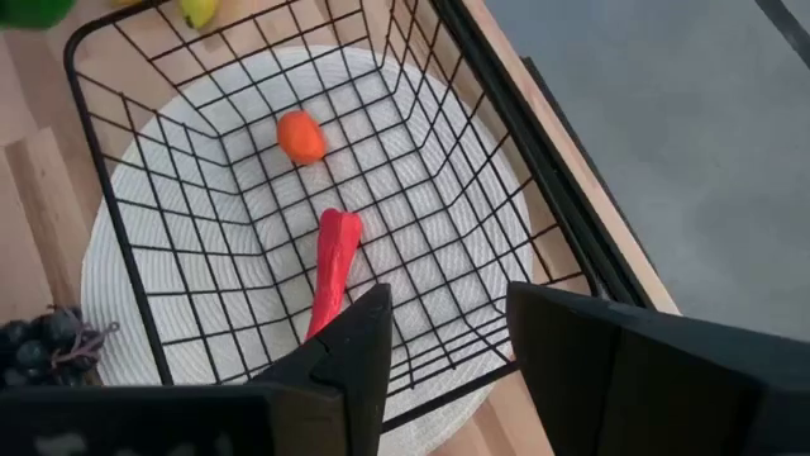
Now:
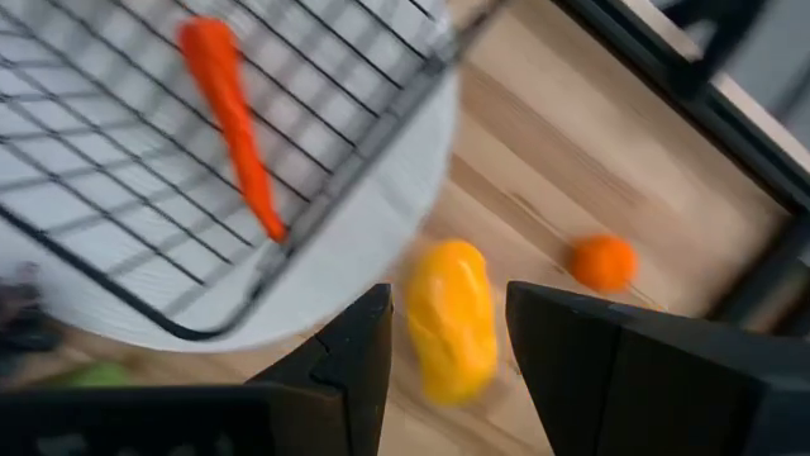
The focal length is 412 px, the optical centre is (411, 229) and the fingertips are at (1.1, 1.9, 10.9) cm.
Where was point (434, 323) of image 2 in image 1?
out of view
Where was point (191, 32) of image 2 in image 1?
[335, 219]
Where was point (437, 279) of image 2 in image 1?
out of view
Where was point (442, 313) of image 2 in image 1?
out of view
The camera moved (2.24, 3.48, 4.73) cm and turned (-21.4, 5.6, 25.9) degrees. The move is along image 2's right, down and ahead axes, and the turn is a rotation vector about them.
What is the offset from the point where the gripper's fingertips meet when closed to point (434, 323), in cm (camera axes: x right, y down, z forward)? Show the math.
Same point in image 1: out of view, so can't triangulate
Depth: about 26.8 cm
Right of the camera = (x - centre x) * depth / focal length = (434 - 411) * 26.8 / 412 = 1.5 cm
Down from the camera = (y - centre y) * depth / focal length = (323 - 229) * 26.8 / 412 = 6.1 cm
From the fingertips = (right, down, depth) - fingertips = (1.5, 6.1, 26.8) - (1.1, 1.9, 10.9) = (0.4, 4.2, 15.9) cm
Between the fingers? no
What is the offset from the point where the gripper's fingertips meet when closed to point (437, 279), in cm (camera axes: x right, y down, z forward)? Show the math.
Same point in image 1: out of view, so can't triangulate
Depth: about 26.8 cm
Right of the camera = (x - centre x) * depth / focal length = (437 - 411) * 26.8 / 412 = 1.7 cm
Down from the camera = (y - centre y) * depth / focal length = (279 - 229) * 26.8 / 412 = 3.3 cm
From the fingertips = (right, down, depth) - fingertips = (1.7, 3.3, 26.8) - (1.1, 1.9, 10.9) = (0.6, 1.4, 15.9) cm
Between the fingers? no
